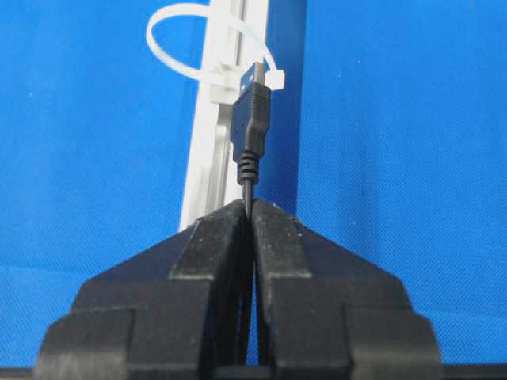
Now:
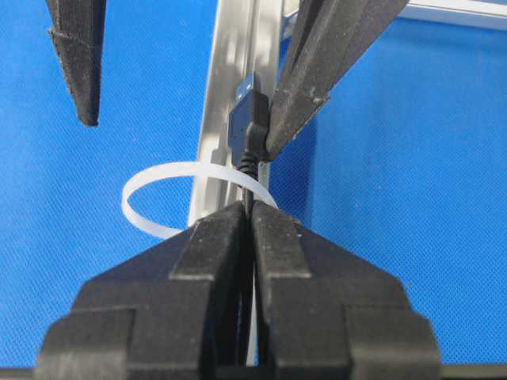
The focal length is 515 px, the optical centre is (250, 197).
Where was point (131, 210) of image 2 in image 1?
[155, 47]
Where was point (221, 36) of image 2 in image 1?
out of view
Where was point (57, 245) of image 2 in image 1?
[91, 101]
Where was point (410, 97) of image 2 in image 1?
out of view
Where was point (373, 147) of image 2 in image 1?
[354, 30]
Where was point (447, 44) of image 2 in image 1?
out of view
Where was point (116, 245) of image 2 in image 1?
[140, 102]
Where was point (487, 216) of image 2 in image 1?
[449, 85]
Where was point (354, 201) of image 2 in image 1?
[337, 72]
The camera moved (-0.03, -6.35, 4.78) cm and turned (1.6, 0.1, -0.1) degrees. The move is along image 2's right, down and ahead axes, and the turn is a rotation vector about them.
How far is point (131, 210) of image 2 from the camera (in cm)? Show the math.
In image 1: (155, 47)
Lens distortion: small
Corrected for the turn = (155, 47) rotated by (-1.6, -0.1, 0.1) degrees = (155, 62)
Disparity in y = 62 − 210 = -148 px
Pixels from centre = 62 − 197 = -135 px
Depth = (focal length × move down − pixels from centre × move ahead) ÷ disparity = (515 × (-6.35) − (-135) × 4.78) ÷ (-148) = (-3270.25 − (-645.3)) ÷ (-148) = -2624.95 ÷ (-148) = 17.7 cm
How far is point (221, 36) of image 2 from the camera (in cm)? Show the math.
In image 1: out of view, so can't triangulate
Depth by eye ≈ 23.9 cm
